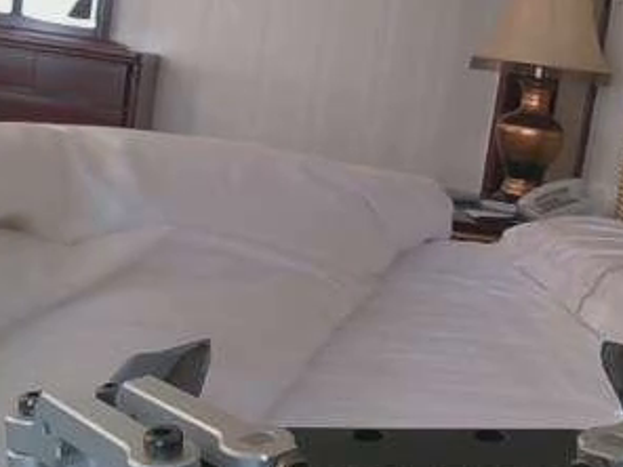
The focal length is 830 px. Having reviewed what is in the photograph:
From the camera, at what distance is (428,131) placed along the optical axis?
380.5 centimetres

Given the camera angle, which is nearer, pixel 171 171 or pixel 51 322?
pixel 51 322

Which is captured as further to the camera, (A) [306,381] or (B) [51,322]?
(A) [306,381]

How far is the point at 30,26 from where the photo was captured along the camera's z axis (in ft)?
11.800

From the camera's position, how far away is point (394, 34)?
3.708 meters

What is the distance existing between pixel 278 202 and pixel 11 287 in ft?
1.334

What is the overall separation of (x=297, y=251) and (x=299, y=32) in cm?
286.0

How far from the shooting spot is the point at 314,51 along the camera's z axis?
146.17 inches

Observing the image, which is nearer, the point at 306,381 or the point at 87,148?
the point at 87,148

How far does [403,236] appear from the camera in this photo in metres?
1.501

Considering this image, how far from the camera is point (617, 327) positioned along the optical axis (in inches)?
50.66

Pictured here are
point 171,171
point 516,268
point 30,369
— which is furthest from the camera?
point 516,268

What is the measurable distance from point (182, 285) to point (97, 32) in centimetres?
311.8

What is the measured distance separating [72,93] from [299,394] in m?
2.567

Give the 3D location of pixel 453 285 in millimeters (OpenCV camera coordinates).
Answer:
(265, 95, 1531)

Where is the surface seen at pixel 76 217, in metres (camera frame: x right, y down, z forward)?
(-0.203, -0.015, 0.733)

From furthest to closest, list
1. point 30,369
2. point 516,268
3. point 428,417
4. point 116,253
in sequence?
1. point 516,268
2. point 428,417
3. point 116,253
4. point 30,369

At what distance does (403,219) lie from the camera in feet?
4.798

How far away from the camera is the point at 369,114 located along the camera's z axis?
378.2 cm

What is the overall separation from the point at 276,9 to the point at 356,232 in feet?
8.870

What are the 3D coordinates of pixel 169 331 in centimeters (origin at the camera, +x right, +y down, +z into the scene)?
(-11.4, 7.8, 68.5)

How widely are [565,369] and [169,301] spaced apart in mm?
655

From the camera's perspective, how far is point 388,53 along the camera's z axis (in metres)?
3.724
